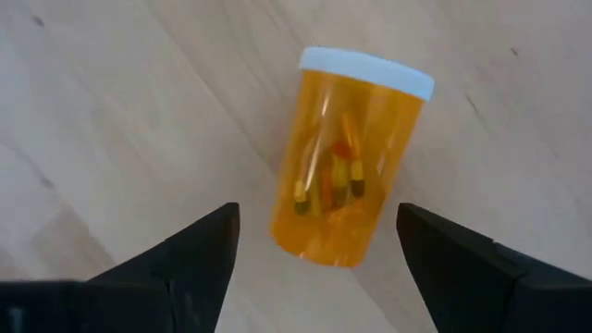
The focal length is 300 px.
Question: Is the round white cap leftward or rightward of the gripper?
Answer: right

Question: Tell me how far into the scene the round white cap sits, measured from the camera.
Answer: 0.103 m

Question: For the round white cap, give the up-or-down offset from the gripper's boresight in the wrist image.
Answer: up by 0.051 m

